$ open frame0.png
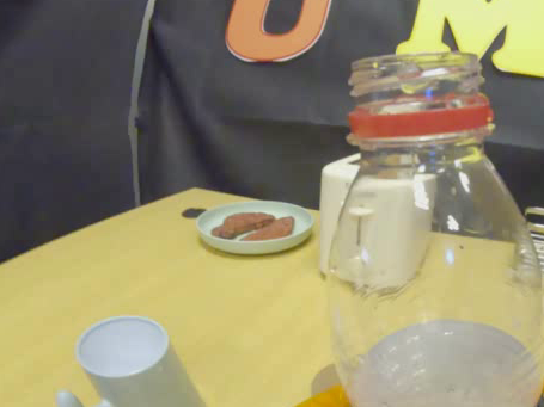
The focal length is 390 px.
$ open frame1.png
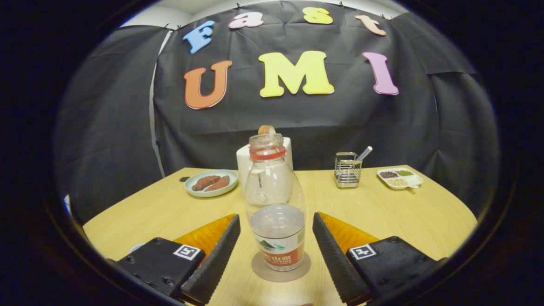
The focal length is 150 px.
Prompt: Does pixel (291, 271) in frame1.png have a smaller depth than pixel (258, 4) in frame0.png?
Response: Yes

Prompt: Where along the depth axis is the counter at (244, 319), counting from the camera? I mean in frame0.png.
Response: 441 mm

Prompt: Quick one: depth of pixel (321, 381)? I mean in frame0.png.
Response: 323 mm

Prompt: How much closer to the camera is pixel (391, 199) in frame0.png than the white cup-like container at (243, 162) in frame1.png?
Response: 273 mm

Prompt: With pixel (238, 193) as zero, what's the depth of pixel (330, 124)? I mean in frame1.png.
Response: 166 mm

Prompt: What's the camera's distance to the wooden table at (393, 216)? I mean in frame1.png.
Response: 240 mm

